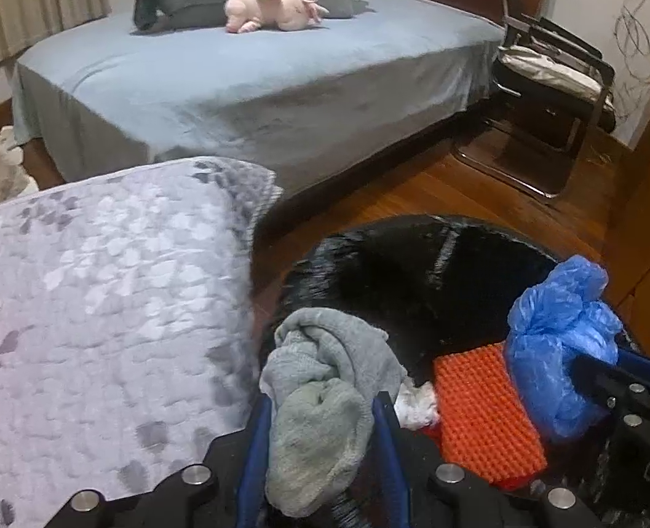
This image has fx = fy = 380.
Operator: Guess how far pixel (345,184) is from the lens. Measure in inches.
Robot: 44.0 inches
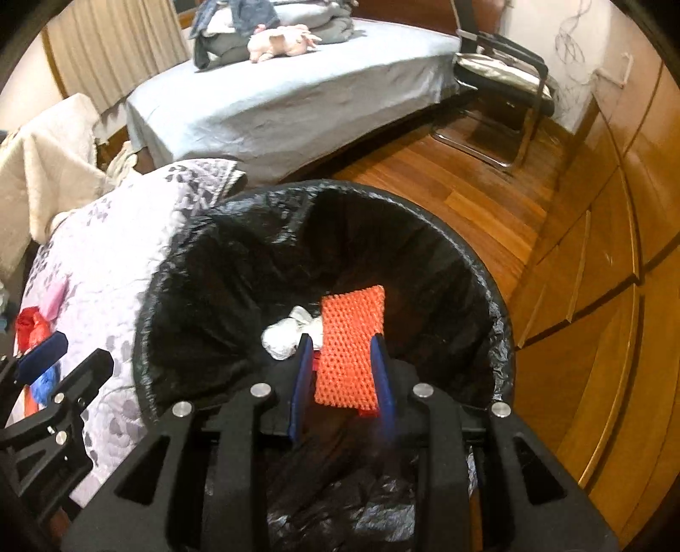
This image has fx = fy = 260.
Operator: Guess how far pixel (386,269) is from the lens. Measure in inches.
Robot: 11.6 inches
